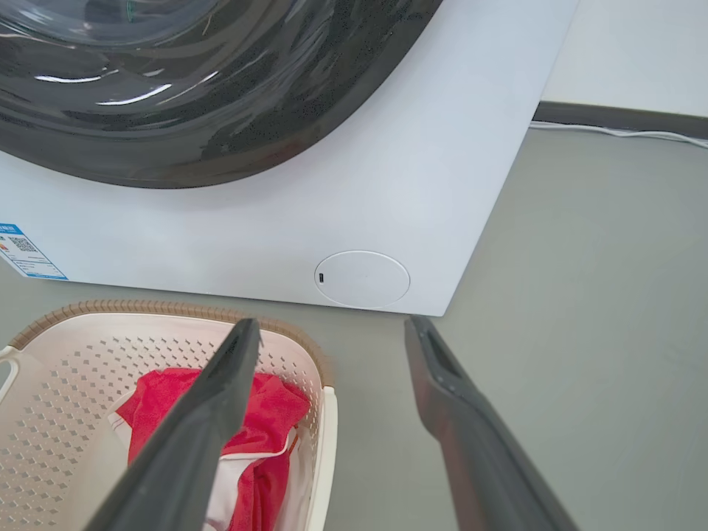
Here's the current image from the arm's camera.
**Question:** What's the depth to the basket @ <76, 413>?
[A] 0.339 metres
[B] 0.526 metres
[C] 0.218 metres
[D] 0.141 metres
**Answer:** A

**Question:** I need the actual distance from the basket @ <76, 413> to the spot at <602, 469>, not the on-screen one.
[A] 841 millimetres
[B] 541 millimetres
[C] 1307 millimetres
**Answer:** B

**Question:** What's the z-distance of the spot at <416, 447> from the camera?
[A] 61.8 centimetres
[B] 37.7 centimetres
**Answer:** B

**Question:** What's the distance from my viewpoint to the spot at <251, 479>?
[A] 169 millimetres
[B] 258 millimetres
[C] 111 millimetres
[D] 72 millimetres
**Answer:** B

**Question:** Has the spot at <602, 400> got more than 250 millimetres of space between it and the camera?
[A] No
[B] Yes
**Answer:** B

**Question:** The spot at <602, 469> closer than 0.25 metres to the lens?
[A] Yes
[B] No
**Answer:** B

